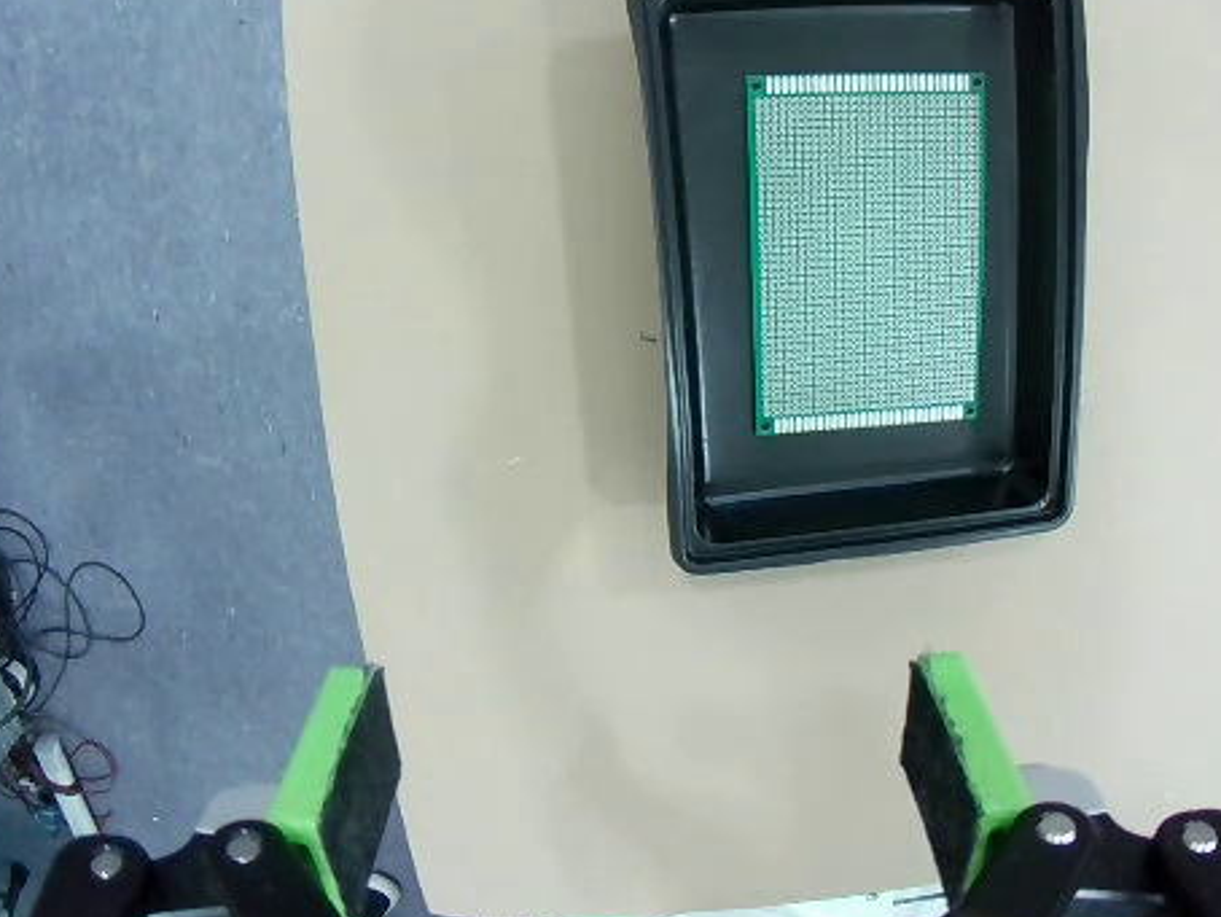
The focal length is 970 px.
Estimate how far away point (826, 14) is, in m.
0.287
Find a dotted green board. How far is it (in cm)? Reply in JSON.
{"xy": [867, 162], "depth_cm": 30.3}
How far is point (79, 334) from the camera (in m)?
1.200
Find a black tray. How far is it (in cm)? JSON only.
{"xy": [722, 20], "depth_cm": 28.7}
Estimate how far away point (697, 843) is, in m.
0.389
